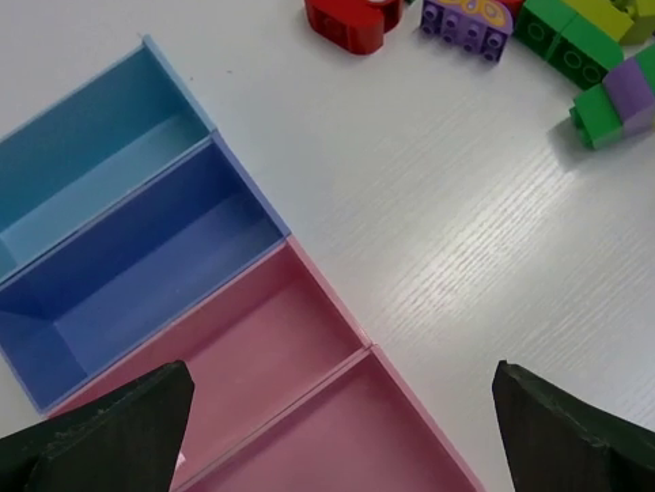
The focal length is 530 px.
The blue tray at 197,224 won't move. To reach it, does the purple brick at 625,83 go up or down in the image? Format: JSON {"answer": "down"}
Toward the blue tray at 197,224: must the purple brick at 625,83 shift left or right in the frame? Format: JSON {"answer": "left"}
Answer right or left: where is the blue tray at 197,224 relative to the green brick at 595,120 in the photo? Format: JSON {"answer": "left"}
Direction in the image for moving the green brick at 595,120 to the blue tray at 197,224? Answer up or down. Format: JSON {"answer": "down"}
